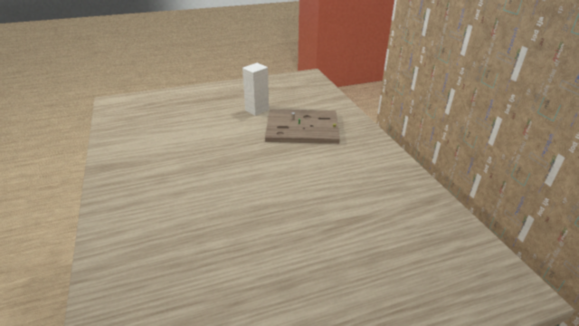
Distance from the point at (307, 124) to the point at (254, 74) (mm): 202
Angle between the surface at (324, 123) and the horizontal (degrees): 2
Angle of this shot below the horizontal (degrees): 35
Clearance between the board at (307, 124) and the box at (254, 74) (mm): 18
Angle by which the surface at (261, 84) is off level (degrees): 90
